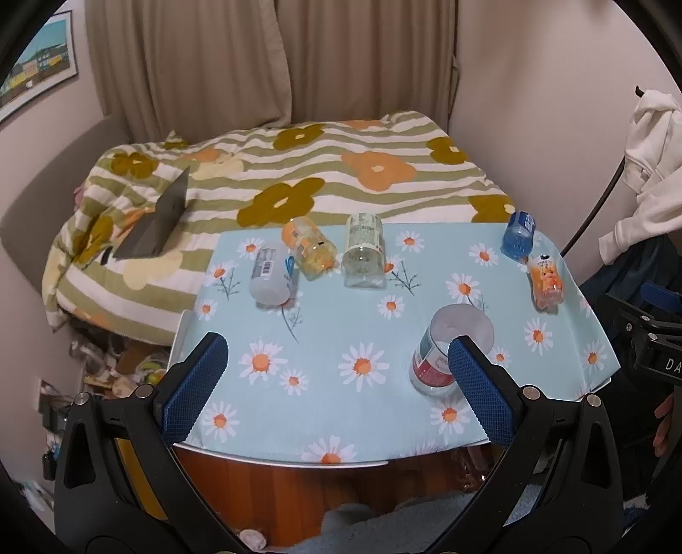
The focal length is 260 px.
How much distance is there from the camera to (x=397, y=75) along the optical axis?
1273mm

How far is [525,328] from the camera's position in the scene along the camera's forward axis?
330 millimetres

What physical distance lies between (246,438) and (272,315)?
0.593 feet

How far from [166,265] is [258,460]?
67.1 centimetres

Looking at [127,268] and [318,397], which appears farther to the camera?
[127,268]

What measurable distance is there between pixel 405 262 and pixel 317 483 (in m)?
0.853

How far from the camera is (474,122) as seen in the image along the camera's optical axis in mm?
1111

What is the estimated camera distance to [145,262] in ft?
2.231

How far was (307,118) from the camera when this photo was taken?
1.423 m

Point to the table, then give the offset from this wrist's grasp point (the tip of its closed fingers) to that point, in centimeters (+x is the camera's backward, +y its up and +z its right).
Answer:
(324, 333), offset (-21.7, -6.3, -2.0)

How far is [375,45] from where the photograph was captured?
1105 mm

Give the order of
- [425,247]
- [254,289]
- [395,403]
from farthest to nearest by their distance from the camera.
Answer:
[425,247]
[254,289]
[395,403]

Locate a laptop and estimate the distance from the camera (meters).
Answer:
(164, 222), 0.710 meters

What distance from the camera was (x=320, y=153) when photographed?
3.299ft

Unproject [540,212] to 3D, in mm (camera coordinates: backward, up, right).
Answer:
(-780, 187, 778)

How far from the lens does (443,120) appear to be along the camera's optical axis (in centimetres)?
136.9

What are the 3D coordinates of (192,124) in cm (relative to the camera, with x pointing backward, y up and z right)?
(-131.5, 87.1, -93.5)

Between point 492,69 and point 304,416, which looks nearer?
point 304,416

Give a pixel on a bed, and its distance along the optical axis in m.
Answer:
(298, 170), 0.959 m

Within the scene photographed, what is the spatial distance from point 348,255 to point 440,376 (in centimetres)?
21.1
